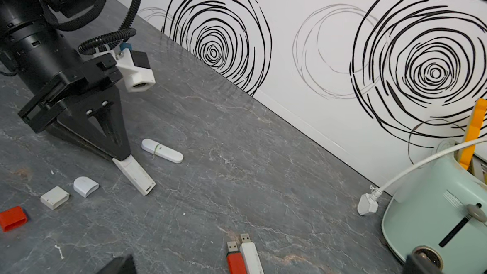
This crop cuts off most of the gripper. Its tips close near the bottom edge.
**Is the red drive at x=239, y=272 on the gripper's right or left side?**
The red drive at x=239, y=272? left.

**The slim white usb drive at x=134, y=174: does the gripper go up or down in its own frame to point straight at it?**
It's down.

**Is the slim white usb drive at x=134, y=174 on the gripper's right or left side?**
The slim white usb drive at x=134, y=174? left.

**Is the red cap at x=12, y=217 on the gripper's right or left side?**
The red cap at x=12, y=217? left.

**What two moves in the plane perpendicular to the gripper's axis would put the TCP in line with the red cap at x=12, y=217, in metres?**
It's 0.236 m left and 0.107 m down.

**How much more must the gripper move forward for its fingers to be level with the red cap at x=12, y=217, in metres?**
0.121 m ahead.

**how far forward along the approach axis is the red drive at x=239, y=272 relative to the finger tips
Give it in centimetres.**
The red drive at x=239, y=272: 13.7 cm.

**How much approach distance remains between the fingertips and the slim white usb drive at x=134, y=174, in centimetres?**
Close to 20.5 cm.

